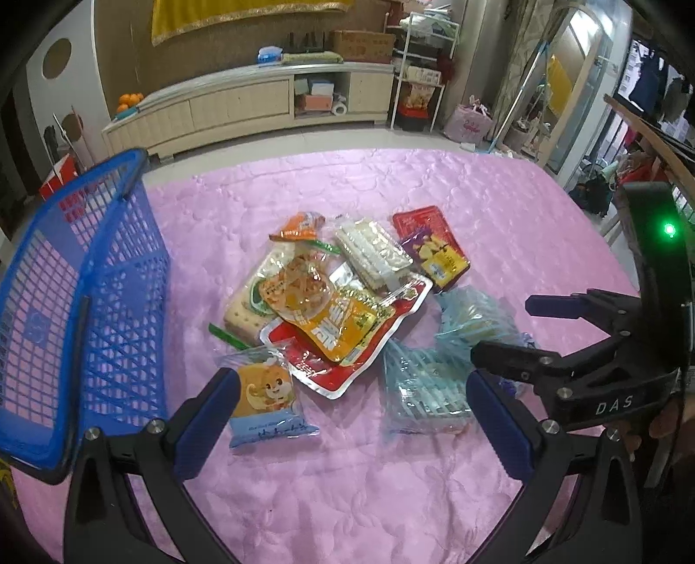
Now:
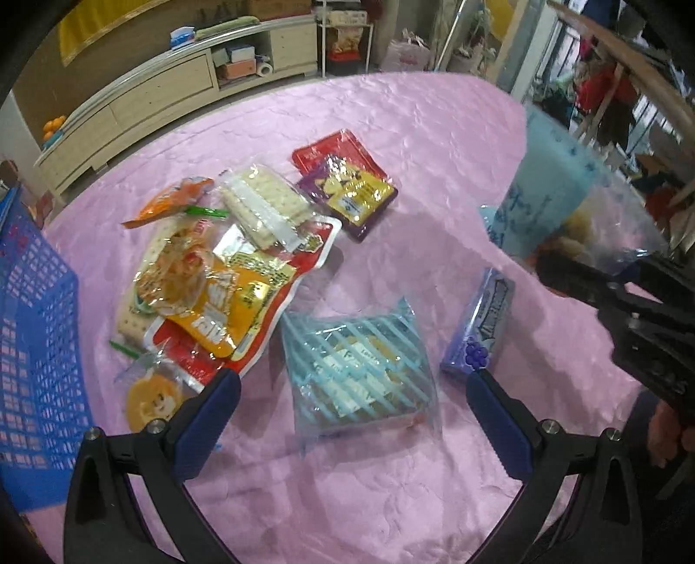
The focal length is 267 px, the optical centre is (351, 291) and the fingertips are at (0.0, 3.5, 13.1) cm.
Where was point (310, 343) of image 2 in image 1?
[412, 360]
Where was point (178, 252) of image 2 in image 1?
[303, 272]
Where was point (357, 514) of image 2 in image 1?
[407, 499]
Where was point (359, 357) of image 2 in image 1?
[442, 375]
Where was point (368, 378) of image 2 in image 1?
[446, 389]
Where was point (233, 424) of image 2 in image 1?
[325, 414]
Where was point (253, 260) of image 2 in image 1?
[363, 295]
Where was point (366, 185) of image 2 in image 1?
[449, 257]
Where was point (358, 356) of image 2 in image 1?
[441, 374]
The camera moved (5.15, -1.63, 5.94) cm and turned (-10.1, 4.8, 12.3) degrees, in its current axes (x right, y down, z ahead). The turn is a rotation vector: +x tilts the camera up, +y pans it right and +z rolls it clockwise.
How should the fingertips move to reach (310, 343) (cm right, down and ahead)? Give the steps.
Same point in image 1: (412, 360)
Lens distortion: small
Corrected for the turn = (412, 360) rotated by (10.1, -4.8, -12.3) degrees = (396, 300)
Shift in x = 396 − 310 = 86 px
Pixels from centre = 396 − 351 = 45 px
Depth = (focal length × move right − pixels from centre × move ahead) ÷ shift = (267 × 5.15 − 45 × 5.94) ÷ 86 = (1375.05 − 267.3) ÷ 86 = 1107.75 ÷ 86 = 12.9 cm
Right of the camera = (x − centre x) × depth ÷ focal length = (310 − 351) × 12.9 ÷ 267 = -2.0 cm
Down from the camera = (y − centre y) × depth ÷ focal length = (343 − 291) × 12.9 ÷ 267 = 2.5 cm
Offset = (right, down, depth) − fingertips = (-2.0, 2.5, 12.9) − (0.0, 3.5, 13.1) = (-2.0, -1.0, -0.2) cm
Between the fingers? maybe
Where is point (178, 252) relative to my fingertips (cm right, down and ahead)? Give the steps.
Same point in image 1: (303, 272)
Lens distortion: too large to triangulate
Depth ≈ 15.0 cm
Right of the camera ≈ -11.6 cm
Down from the camera ≈ -2.6 cm
Offset = (right, down, depth) − fingertips = (-11.6, -2.6, 15.0) − (0.0, 3.5, 13.1) = (-11.6, -6.1, 1.9) cm
Between the fingers? no
